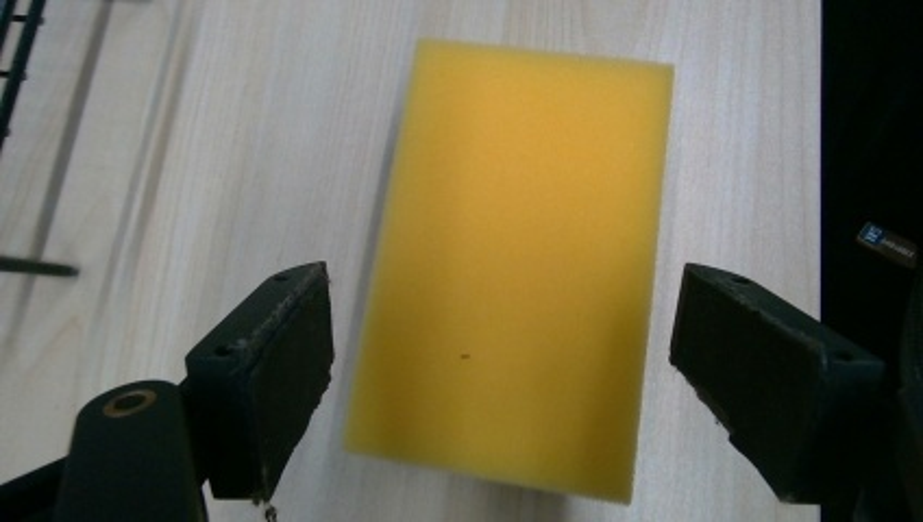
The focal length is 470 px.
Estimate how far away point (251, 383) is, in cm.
6.5
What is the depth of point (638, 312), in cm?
11.4
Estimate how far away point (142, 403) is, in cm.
6.4
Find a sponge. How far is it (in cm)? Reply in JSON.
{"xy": [519, 270], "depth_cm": 11.7}
